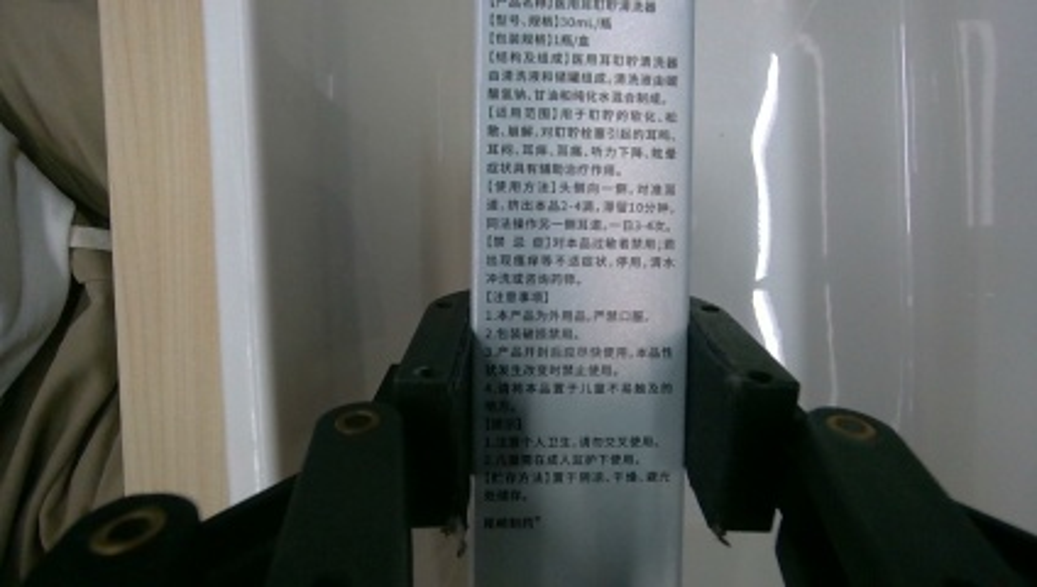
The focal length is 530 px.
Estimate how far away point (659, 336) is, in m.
0.09
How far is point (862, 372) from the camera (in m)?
0.19
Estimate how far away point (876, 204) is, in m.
0.19
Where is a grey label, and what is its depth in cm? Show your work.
Location: (585, 59)
Endpoints: (473, 291), (688, 295)
Apparent size = sqrt((688 - 473)**2 + (295 - 291)**2) = 215 px
Physical size ~ 3.6 cm
Distance from the camera = focal length * physical size / apparent size = 530 * 3.6 / 215 = 8.9 cm
